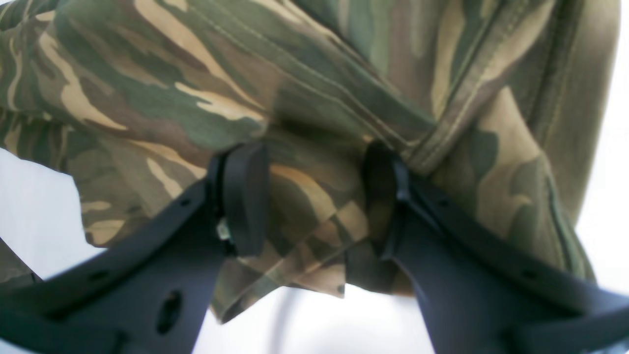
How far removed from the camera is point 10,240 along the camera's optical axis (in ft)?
0.831

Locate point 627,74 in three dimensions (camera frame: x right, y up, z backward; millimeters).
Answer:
(118, 39, -99)

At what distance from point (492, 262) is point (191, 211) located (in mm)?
75

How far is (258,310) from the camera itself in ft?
0.542

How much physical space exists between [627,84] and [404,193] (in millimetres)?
102

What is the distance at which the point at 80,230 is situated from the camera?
21.2 cm

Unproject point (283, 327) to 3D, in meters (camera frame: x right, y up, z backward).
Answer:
(-0.019, -0.090, -0.160)

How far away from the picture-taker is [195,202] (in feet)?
0.257

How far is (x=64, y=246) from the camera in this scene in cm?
22.3

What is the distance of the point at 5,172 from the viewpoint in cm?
24.0

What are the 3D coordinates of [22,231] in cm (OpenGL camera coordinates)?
(-26.9, -5.0, -24.3)

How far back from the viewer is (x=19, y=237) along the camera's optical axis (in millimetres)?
246

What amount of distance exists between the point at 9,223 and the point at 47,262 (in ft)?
0.206

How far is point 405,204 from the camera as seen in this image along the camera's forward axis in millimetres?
82

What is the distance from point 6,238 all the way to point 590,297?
16.10 inches

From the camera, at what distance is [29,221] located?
23.6 cm
